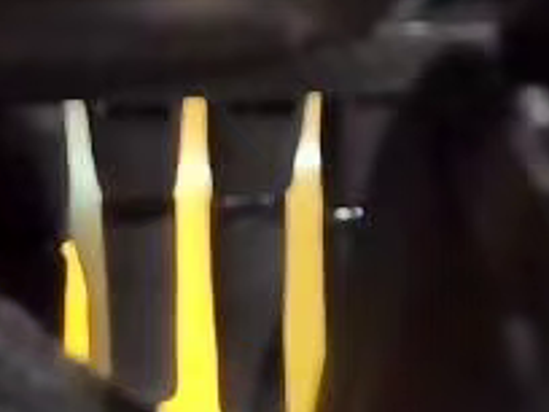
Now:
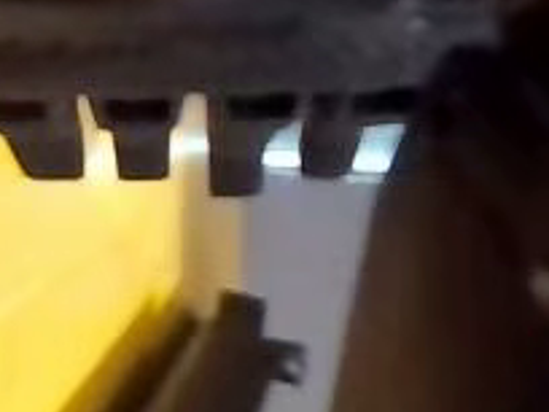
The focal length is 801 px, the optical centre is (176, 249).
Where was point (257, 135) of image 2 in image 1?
on the gripper
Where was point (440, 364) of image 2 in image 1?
on the gripper
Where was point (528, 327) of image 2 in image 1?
on the gripper
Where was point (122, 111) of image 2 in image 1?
on the gripper
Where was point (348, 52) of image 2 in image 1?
on the gripper
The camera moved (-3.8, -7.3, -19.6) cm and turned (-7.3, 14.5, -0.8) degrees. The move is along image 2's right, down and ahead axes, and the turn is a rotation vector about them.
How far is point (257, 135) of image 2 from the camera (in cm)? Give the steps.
In image 1: it moves with the camera, so can't triangulate
Depth by eye ≈ 10.5 cm
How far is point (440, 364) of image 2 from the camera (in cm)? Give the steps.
In image 1: it moves with the camera, so can't triangulate
Depth by eye ≈ 5.9 cm
